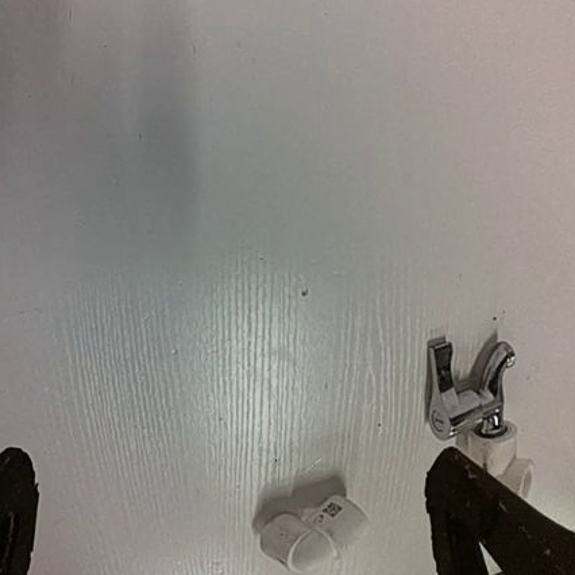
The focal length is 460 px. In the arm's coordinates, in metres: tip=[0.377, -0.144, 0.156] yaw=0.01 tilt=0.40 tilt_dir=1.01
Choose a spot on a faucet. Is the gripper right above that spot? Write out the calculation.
Faucet: pixel (464, 411)
Spot straight below the gripper: (174, 308)
Offset right in the image ≈ 0.182 m
Offset up in the image ≈ -0.078 m
Image right, in the arm's axes = (cos(yaw), sin(yaw)) = (cos(0.01), sin(0.01)) = (1.000, 0.010)
Image up, in the arm's axes = (-sin(yaw), cos(yaw)) = (-0.010, 1.000)
Move = offset right · image right + offset up · image up = 0.182 · (1.000, 0.010) + (-0.078) · (-0.010, 1.000) = (0.183, -0.076) m
Target = tip + move = (0.377, -0.144) + (0.183, -0.076) = (0.560, -0.220) m
Length of the move = √(0.183² + (-0.076)²) = 0.198 m
Lined up (within 0.02 m)? 0.198 ≥ 0.02, so no
